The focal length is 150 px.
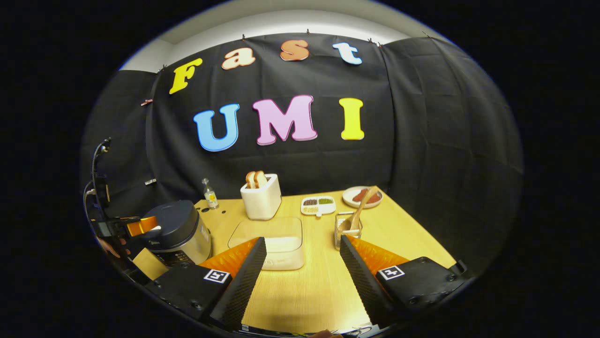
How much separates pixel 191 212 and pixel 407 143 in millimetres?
1259

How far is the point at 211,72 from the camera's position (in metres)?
0.647

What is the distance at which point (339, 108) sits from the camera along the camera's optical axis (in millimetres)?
848

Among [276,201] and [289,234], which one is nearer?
[289,234]

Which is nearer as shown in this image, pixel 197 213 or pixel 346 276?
pixel 346 276

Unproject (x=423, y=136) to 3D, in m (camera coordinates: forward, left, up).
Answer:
(0.740, -0.831, 0.275)

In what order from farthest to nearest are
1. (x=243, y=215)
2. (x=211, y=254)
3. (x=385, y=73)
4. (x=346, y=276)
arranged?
(x=385, y=73), (x=243, y=215), (x=211, y=254), (x=346, y=276)

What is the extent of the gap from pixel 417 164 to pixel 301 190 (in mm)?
840

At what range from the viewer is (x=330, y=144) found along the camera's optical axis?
35.28 inches

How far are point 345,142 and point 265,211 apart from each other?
0.663 meters

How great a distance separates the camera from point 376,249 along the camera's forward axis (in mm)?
96

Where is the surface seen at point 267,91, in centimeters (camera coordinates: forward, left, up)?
(75.7, 19.6, 54.3)

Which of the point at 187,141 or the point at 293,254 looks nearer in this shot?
the point at 293,254

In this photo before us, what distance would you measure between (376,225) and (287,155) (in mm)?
636

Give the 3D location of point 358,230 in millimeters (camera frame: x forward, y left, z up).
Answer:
(375, -163, -187)

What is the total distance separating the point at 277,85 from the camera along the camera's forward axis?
29.60 inches

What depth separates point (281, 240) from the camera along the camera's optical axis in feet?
1.499

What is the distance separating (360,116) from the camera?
880 millimetres

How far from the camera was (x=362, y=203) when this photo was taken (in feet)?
1.353

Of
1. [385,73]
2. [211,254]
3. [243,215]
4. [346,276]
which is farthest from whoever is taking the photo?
[385,73]

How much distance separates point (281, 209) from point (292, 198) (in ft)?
0.380

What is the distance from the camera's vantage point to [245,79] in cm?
70.8

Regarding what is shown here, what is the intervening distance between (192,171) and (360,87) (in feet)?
4.358
